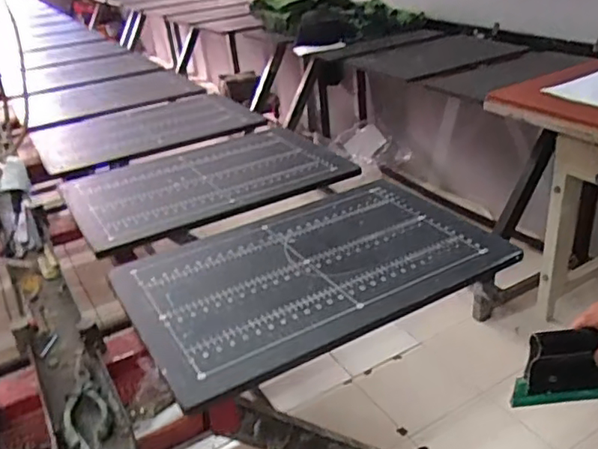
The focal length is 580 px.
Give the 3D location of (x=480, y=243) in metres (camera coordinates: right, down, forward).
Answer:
(0.322, 0.034, 1.000)

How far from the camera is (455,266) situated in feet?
3.08

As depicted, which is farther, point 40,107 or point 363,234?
point 40,107

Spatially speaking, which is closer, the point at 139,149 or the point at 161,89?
the point at 139,149

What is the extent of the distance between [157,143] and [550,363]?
1316 mm

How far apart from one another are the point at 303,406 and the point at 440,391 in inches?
20.40

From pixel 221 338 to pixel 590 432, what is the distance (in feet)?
4.36

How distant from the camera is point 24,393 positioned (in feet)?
2.65

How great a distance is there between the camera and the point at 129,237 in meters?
1.17

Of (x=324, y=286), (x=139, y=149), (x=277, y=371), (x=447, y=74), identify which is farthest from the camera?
(x=447, y=74)

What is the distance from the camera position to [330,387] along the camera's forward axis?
196.1 centimetres

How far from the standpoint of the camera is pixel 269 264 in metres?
1.02

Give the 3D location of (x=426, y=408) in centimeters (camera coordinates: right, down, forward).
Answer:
(46.1, 66.4, 202.0)

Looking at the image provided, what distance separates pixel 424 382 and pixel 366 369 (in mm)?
231

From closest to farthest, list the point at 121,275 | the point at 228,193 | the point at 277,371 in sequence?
the point at 277,371, the point at 121,275, the point at 228,193

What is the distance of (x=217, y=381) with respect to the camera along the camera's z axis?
0.75 m

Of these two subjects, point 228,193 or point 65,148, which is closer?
point 228,193

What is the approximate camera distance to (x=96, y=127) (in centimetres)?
190.7

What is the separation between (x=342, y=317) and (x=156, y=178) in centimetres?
76.5

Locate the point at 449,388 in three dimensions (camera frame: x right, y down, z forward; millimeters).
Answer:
(556, 607, 2071)

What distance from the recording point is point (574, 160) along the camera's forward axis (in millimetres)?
1608

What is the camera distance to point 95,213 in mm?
1233

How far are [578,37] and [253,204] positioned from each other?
153.5 centimetres
